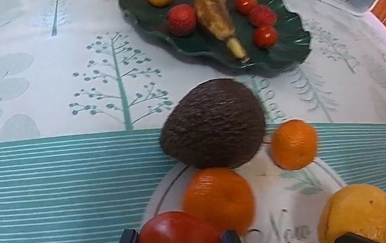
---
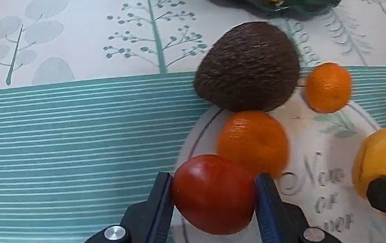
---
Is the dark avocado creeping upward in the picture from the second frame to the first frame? no
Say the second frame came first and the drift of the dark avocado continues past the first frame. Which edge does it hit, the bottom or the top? the bottom
